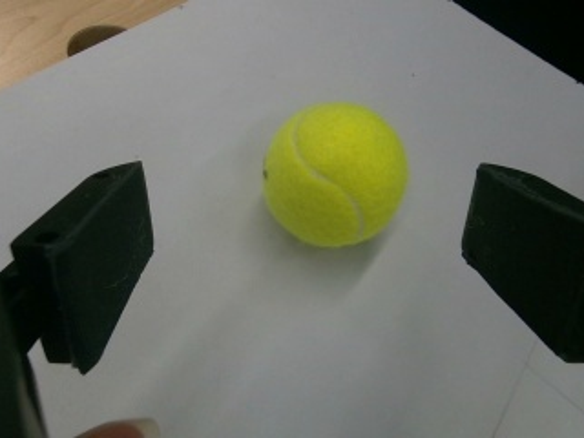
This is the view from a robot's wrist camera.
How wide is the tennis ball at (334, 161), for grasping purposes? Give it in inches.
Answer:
The tennis ball at (334, 161) has a width of 2.5 inches.
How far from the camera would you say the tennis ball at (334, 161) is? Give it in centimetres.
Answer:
The estimated depth of the tennis ball at (334, 161) from the camera is 15.7 centimetres.
